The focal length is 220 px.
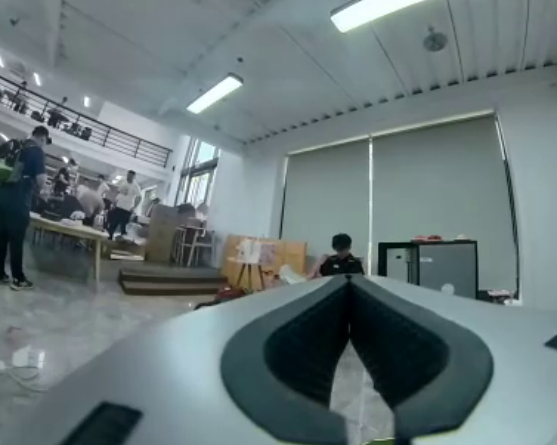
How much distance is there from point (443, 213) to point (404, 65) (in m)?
1.817

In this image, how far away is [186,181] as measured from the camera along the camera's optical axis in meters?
6.001

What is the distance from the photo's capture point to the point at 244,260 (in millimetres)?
2805

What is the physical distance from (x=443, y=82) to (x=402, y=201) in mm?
1625

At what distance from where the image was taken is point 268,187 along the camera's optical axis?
4109 millimetres

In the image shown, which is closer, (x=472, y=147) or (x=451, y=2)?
(x=451, y=2)

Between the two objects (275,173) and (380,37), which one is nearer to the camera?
(380,37)

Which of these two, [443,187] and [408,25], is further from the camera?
[443,187]

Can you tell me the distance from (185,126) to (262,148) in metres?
1.476

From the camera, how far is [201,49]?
2.095 metres

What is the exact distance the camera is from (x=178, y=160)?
20.264 feet

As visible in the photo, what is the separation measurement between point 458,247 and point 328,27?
6.914 ft

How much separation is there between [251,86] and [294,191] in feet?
6.202

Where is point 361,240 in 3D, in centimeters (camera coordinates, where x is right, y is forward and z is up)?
(111.6, 298.3, -27.6)

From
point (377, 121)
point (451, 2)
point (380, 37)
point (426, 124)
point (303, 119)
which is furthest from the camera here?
point (303, 119)

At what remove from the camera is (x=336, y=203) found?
3.306 m

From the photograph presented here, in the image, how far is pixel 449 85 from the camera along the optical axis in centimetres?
178.8

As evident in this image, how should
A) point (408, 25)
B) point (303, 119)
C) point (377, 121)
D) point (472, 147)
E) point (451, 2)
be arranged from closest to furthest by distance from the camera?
point (451, 2)
point (408, 25)
point (472, 147)
point (377, 121)
point (303, 119)

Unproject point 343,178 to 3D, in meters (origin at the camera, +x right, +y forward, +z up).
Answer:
(0.962, 3.225, 0.652)

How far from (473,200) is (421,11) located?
210.8 cm

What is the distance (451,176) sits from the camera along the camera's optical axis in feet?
6.879

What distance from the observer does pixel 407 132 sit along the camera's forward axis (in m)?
2.486

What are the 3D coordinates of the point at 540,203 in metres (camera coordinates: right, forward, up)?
(2.556, 1.289, 0.013)
